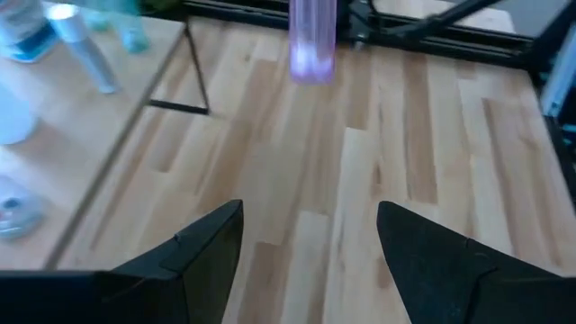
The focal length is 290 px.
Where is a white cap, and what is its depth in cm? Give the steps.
Pixel: (63, 13)
Opposite edges: (54, 28), (81, 16)
Apparent size = sqrt((81 - 54)**2 + (28 - 16)**2) = 30 px
Actual size ~ 2.0 cm
Depth = focal length * actual size / apparent size = 290 * 2.0 / 30 = 19.3 cm
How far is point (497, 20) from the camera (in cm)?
57.7
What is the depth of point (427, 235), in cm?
7.8
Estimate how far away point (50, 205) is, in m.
0.20
